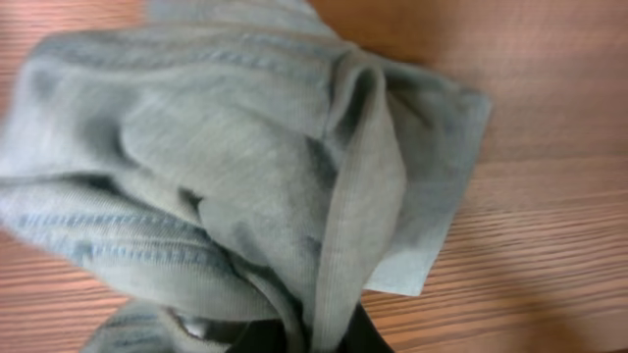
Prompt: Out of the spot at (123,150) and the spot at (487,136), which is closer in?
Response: spot at (123,150)

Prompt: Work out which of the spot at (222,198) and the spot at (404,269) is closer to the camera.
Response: spot at (222,198)

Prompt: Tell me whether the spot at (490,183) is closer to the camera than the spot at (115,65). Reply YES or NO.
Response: NO.

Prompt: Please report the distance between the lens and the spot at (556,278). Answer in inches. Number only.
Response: 12.1

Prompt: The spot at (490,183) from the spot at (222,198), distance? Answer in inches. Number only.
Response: 8.2

